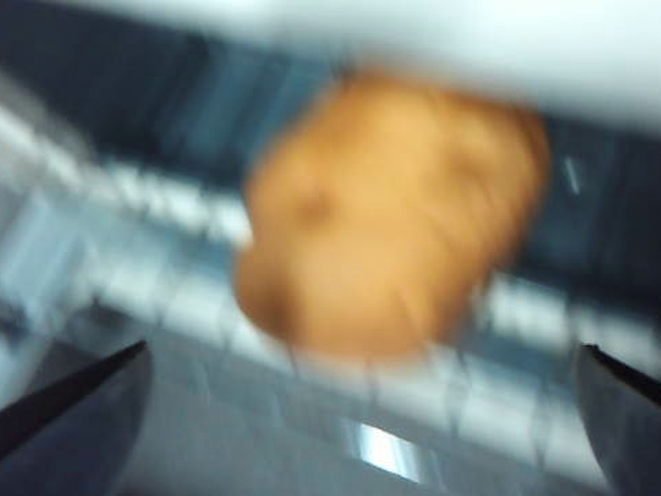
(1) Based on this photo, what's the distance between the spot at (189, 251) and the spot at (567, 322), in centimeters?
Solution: Best guess: 14.4 cm.
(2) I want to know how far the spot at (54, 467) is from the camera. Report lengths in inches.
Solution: It's 3.8 in away.
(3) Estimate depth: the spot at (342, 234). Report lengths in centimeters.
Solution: I'd estimate 12.7 cm.
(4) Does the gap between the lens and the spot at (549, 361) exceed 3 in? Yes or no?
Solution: Yes
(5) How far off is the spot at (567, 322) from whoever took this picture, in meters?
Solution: About 0.181 m from the camera.
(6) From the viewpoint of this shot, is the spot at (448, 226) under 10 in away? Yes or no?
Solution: Yes
